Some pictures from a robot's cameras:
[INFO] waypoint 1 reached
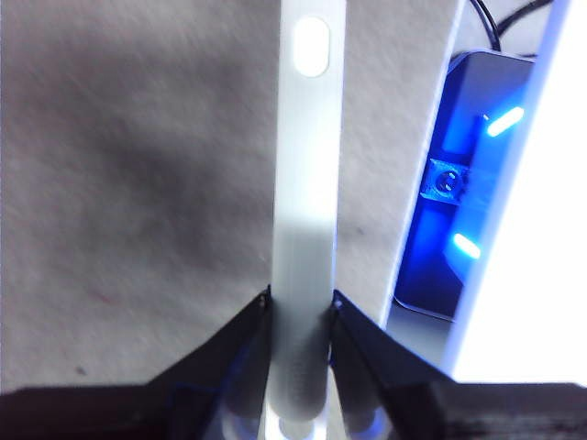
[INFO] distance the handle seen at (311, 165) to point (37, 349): 20.9 cm.
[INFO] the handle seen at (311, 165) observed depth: 11.4 cm.
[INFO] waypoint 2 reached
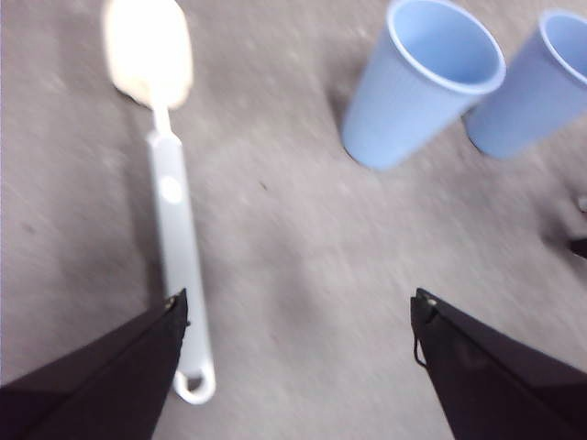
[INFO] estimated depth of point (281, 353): 25.1 cm.
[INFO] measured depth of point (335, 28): 41.2 cm.
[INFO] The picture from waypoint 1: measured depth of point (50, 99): 22.3 cm.
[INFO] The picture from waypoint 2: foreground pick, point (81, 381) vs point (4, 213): Point (81, 381).
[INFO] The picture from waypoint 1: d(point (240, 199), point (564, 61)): 17.3 cm.
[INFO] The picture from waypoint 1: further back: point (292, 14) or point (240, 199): Point (240, 199).
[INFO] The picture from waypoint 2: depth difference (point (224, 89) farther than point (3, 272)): 10.7 cm.
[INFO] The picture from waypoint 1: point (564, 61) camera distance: 20.2 cm.
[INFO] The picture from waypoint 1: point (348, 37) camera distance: 20.8 cm.
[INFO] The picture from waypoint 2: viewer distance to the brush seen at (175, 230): 24.7 cm.
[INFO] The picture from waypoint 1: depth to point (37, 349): 23.3 cm.
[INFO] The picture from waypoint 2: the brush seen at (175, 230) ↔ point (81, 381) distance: 17.2 cm.
